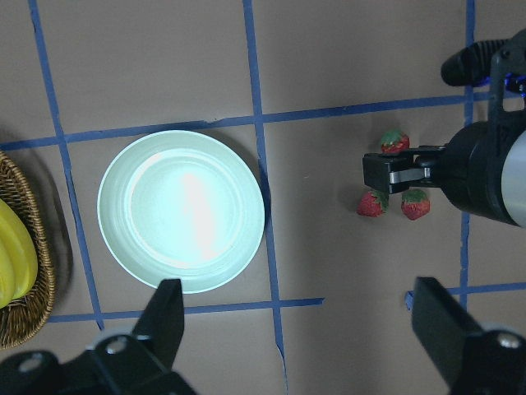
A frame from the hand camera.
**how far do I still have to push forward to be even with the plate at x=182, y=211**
About 30.0 centimetres, forward only.

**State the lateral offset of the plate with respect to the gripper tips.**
Should be 12.4 centimetres left.

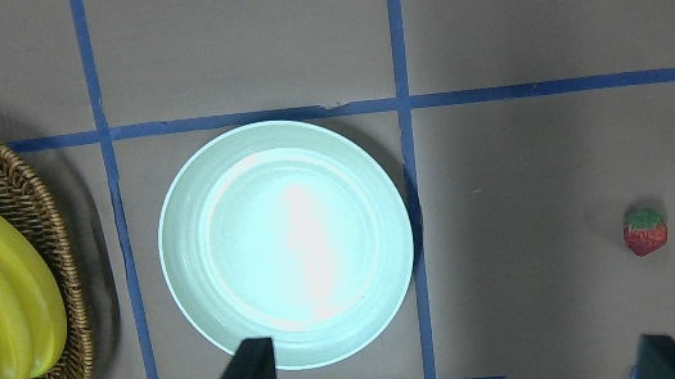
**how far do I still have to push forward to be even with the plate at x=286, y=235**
About 30.9 centimetres, forward only.

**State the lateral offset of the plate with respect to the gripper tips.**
Should be 11.7 centimetres left.

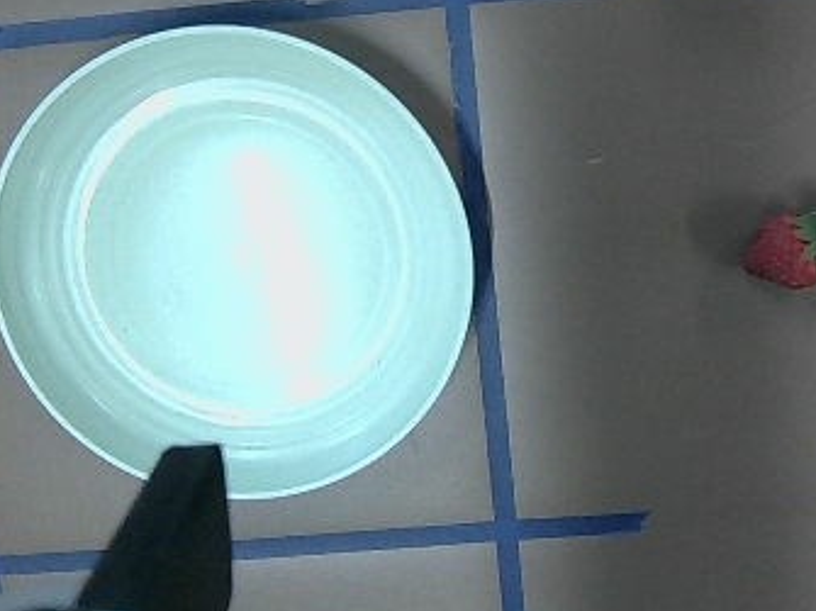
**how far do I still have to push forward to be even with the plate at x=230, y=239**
About 30.6 centimetres, forward only.

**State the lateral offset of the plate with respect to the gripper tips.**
Should be 12.3 centimetres left.

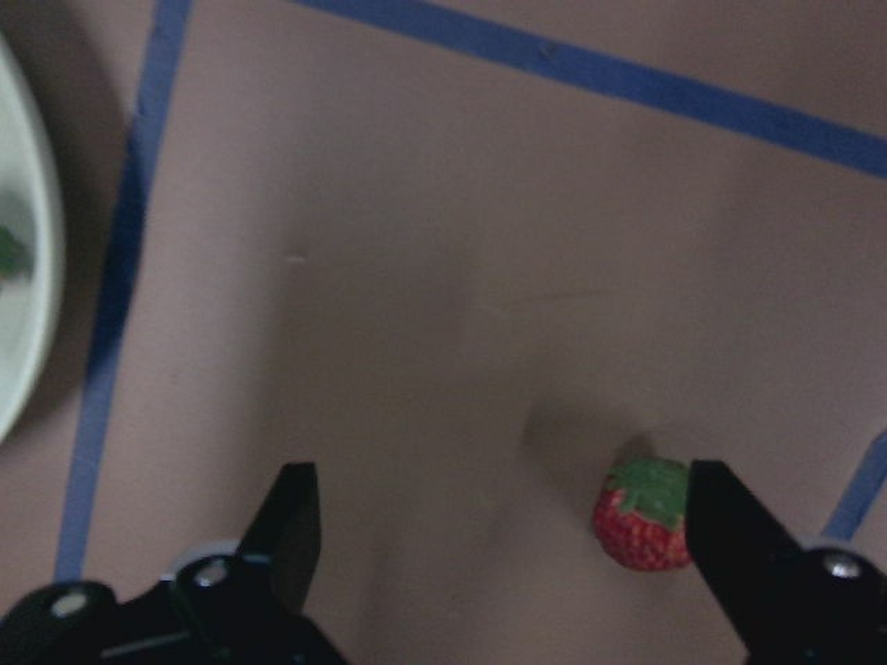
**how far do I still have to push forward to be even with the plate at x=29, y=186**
About 2.4 centimetres, forward only.

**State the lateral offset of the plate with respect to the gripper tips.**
Should be 12.4 centimetres left.

